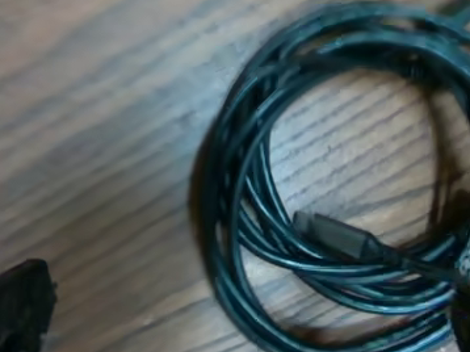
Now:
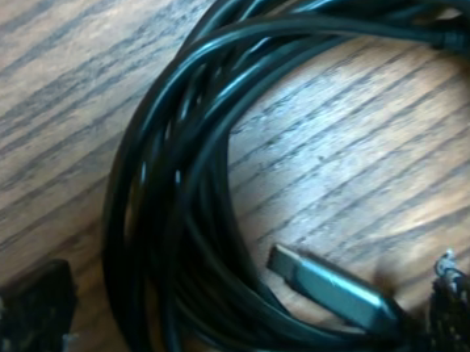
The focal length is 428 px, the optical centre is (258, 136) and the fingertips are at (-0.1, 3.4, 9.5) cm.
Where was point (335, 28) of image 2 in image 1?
[341, 64]
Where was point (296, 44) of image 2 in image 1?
[316, 72]
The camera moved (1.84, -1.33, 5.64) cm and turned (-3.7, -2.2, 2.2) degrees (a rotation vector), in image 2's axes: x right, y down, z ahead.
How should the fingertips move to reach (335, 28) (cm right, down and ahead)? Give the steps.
Same point in image 1: (341, 64)
Lens distortion: small
Without the rotation = (341, 64) rotated by (3.7, 2.2, -2.2) degrees = (356, 31)
Disparity in x = 356 - 335 = 21 px
Pixels from centre = 356 - 258 = 98 px
Depth = (focal length * move right - pixels from centre * move ahead) / disparity = (428 * 1.84 - 98 * 5.64) / 21 = (787.52 - 552.72) / 21 = 234.8 / 21 = 11.2 cm
Right of the camera = (x - centre x) * depth / focal length = (335 - 258) * 11.2 / 428 = 2.0 cm
Down from the camera = (y - centre y) * depth / focal length = (28 - 136) * 11.2 / 428 = -2.8 cm
From the fingertips = (right, down, depth) - fingertips = (2.0, -2.8, 11.2) - (-0.1, 3.4, 9.5) = (2.1, -6.2, 1.7) cm
Between the fingers? no
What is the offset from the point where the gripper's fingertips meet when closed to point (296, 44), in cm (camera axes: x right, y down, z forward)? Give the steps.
Same point in image 1: (316, 72)
Lens distortion: small
Without the rotation = (316, 72) rotated by (3.7, 2.2, -2.2) degrees = (331, 40)
Disparity in x = 331 - 296 = 35 px
Pixels from centre = 331 - 258 = 73 px
Depth = (focal length * move right - pixels from centre * move ahead) / disparity = (428 * 1.84 - 73 * 5.64) / 35 = (787.52 - 411.72) / 35 = 375.8 / 35 = 10.7 cm
Right of the camera = (x - centre x) * depth / focal length = (296 - 258) * 10.7 / 428 = 0.9 cm
Down from the camera = (y - centre y) * depth / focal length = (44 - 136) * 10.7 / 428 = -2.3 cm
From the fingertips = (right, down, depth) - fingertips = (0.9, -2.3, 10.7) - (-0.1, 3.4, 9.5) = (1.0, -5.7, 1.2) cm
Between the fingers? no
